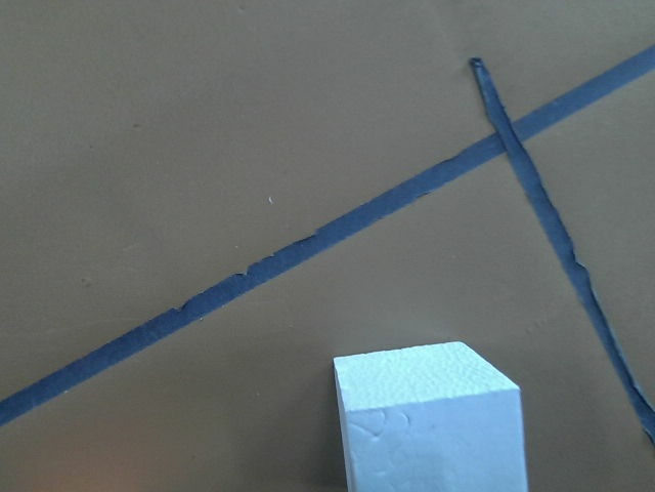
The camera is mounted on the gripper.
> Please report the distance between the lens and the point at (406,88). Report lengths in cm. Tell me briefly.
It's 21.0 cm away.
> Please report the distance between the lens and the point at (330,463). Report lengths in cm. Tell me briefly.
It's 21.7 cm away.
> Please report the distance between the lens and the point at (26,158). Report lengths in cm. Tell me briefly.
It's 20.2 cm away.
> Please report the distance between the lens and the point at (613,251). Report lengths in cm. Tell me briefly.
It's 21.9 cm away.
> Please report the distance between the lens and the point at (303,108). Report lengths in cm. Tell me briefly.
It's 20.8 cm away.
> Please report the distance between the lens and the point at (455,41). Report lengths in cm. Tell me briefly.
It's 21.1 cm away.
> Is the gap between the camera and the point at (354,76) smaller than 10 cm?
No
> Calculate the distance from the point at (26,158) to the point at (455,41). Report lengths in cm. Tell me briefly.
It comes to 19.3 cm.
